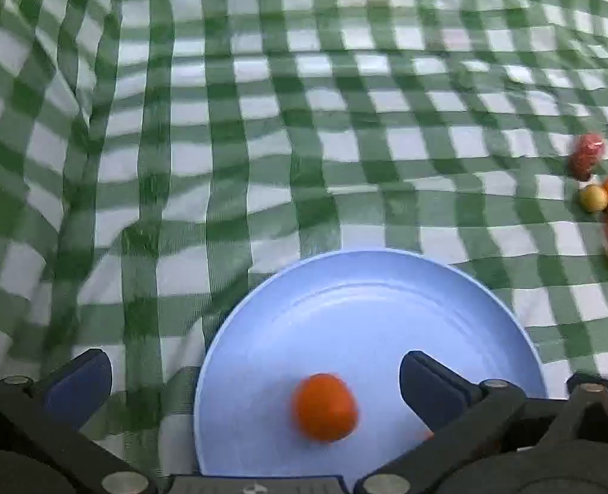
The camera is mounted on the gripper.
[request] What's the camera's distance to pixel (278,109)?
[reply] Its depth is about 37.8cm.
[request] How far does the camera sit from pixel (20,80)?
[reply] Maybe 26.0cm.
[request] What's the distance from my viewpoint to pixel (607,197)?
[reply] 33.7cm or so.
[request] Pixel (586,365) and pixel (552,5): which is further from the camera?
[reply] Pixel (552,5) is deeper.
[request] Pixel (331,245) closer than 60cm to the lens?
[reply] Yes.
[request] i need the depth for pixel (362,338)
[reply] 25.8cm, roughly.
